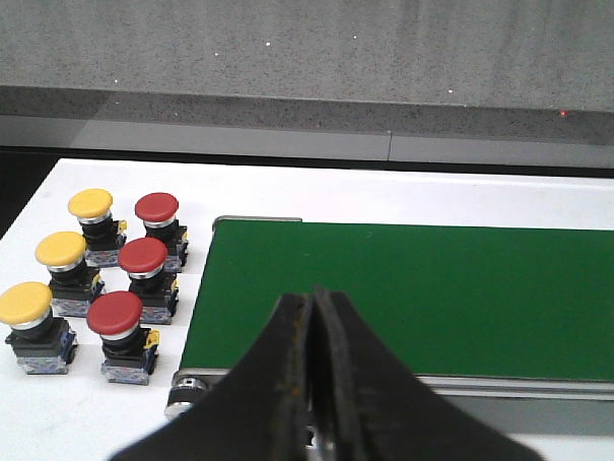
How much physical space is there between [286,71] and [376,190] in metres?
0.183

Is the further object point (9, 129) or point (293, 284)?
point (9, 129)

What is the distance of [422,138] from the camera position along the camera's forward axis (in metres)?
0.592

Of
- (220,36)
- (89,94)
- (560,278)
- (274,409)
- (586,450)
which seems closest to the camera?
(274,409)

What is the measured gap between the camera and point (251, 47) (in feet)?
2.170

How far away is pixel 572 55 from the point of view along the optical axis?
657 millimetres

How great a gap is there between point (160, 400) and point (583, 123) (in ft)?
1.708

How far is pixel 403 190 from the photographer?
591 mm

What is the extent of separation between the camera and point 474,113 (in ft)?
1.830

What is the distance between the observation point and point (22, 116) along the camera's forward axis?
0.598m

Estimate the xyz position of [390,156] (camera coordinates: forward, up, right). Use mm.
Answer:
(615, 92, 104)

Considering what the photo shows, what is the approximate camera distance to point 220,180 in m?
0.601

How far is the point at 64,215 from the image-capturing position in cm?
54.8

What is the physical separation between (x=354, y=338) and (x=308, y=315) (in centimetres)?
1.5

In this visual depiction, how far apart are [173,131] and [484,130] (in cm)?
37.0

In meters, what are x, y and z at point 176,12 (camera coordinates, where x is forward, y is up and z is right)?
(0.753, 0.332, -0.200)

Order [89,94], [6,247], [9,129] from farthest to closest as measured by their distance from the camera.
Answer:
[9,129], [89,94], [6,247]

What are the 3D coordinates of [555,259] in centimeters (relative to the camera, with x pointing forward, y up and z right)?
(41.2, -2.4, 20.4)

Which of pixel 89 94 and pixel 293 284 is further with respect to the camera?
pixel 89 94

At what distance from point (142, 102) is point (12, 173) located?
230 millimetres

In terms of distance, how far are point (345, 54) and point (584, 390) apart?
48.1cm

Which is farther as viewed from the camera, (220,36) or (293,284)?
(220,36)

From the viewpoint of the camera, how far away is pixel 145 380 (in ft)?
1.296
